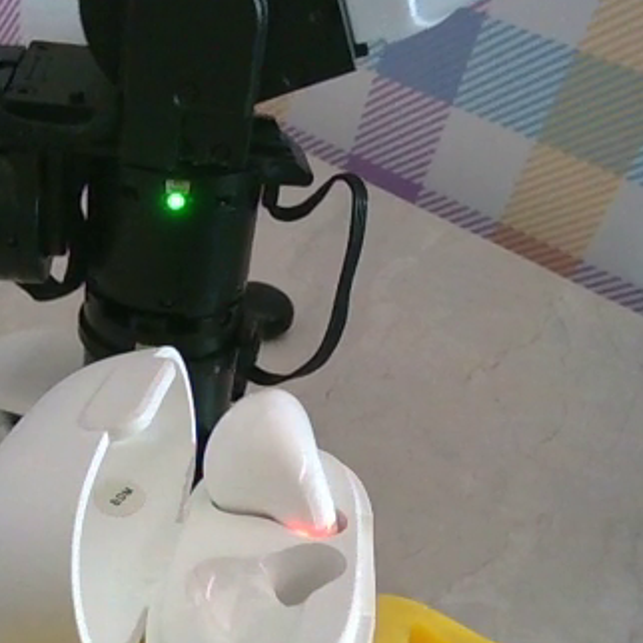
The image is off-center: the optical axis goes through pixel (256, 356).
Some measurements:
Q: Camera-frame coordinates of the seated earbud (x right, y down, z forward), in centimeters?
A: (0.2, 1.1, 8.6)
